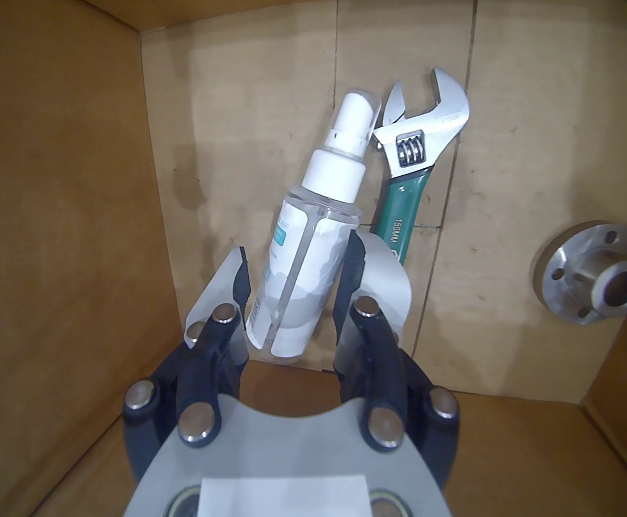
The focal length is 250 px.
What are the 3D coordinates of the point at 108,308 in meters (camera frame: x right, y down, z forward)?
(-0.113, 0.028, 0.127)

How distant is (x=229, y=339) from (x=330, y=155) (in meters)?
0.082

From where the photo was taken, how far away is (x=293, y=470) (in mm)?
50

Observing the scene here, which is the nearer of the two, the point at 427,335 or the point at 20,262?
the point at 20,262

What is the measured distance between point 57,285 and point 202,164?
9.6 centimetres

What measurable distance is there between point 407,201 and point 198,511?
13.7 centimetres

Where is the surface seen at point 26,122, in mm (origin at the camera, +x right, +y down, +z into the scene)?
(-114, -55, 82)

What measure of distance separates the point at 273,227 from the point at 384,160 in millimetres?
75

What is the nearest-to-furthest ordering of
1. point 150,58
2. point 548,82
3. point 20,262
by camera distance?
point 20,262 < point 548,82 < point 150,58

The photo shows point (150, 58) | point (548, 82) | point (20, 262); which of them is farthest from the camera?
point (150, 58)

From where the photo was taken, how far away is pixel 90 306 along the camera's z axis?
0.116 meters

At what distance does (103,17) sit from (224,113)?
7.5cm

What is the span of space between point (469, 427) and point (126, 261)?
0.226 metres

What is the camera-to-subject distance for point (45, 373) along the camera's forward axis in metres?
0.096

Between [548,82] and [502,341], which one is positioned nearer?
[548,82]

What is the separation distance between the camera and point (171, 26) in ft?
0.409

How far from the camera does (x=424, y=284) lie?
0.152m

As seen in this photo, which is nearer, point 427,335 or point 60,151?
point 60,151

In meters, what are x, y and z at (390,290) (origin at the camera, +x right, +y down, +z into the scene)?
(0.028, 0.012, 0.095)

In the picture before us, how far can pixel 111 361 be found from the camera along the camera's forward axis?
0.129 metres

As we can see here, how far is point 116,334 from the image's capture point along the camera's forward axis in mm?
132

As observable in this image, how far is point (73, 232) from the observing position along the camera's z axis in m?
0.106

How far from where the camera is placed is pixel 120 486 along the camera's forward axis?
101mm
